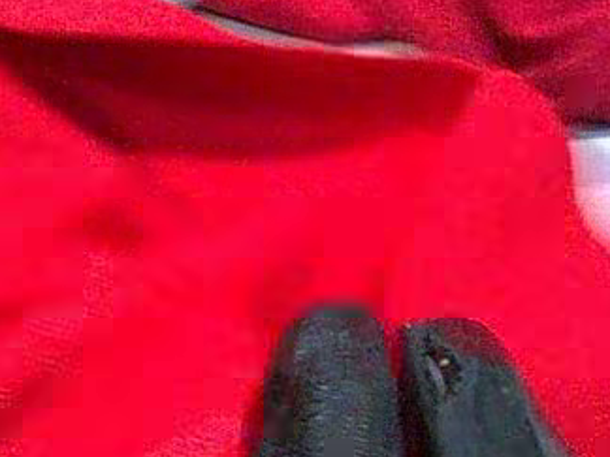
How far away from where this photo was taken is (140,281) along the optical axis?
127 mm

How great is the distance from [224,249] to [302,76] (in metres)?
0.035

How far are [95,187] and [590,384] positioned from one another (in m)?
0.091

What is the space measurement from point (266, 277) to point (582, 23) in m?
0.089

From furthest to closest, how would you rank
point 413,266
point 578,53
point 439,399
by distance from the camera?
point 578,53, point 413,266, point 439,399

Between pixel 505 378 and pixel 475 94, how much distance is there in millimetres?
73

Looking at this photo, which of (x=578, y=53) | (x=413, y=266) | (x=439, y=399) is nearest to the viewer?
(x=439, y=399)

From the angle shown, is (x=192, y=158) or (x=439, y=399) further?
(x=192, y=158)

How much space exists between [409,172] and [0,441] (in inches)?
3.10

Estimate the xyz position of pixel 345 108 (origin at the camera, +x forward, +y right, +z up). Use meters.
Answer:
(0.140, 0.007, 0.022)

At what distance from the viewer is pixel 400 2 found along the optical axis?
0.185m

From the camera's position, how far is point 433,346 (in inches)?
3.10

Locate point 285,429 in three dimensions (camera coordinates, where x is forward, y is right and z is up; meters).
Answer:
(0.068, -0.002, -0.018)

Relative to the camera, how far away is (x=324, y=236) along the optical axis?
0.128 meters

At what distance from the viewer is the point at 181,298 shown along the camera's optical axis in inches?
4.83

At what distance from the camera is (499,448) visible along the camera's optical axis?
0.205ft

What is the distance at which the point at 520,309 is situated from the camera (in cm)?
11.1

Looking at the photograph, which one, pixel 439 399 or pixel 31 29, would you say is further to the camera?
pixel 31 29

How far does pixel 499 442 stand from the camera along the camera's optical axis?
2.49 inches

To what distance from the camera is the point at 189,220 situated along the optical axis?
0.139 m

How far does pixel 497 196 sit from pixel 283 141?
4.4cm

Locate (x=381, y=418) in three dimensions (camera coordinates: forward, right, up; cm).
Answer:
(6.8, 0.7, -1.7)

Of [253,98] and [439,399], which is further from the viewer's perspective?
[253,98]
